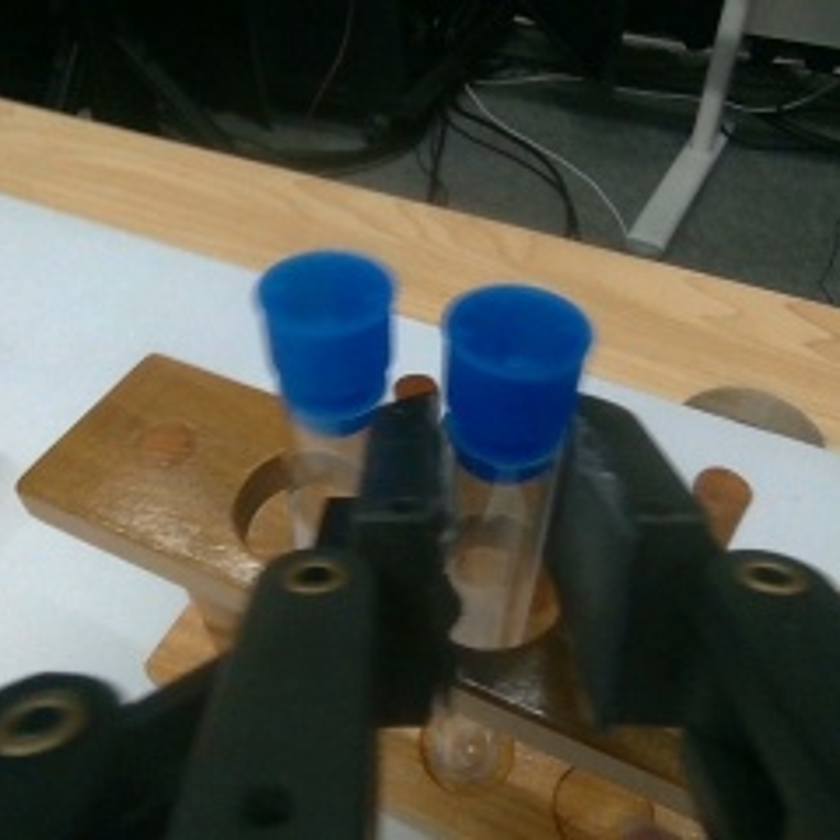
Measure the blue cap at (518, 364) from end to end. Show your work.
True size ≈ 1.8 cm
Edge pixels: (518, 288), (518, 477)
Apparent size = 477 − 288 = 189 px
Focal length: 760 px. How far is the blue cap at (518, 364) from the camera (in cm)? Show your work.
Distance = focal length × true size ÷ apparent size = 760 × 1.8 ÷ 189 = 7.2 cm
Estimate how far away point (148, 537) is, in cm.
11.3
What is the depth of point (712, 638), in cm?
6.6
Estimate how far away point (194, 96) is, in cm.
143.1
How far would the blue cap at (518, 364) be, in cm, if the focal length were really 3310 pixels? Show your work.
Distance = focal length × true size ÷ apparent size = 3310 × 1.8 ÷ 189 = 31.5 cm
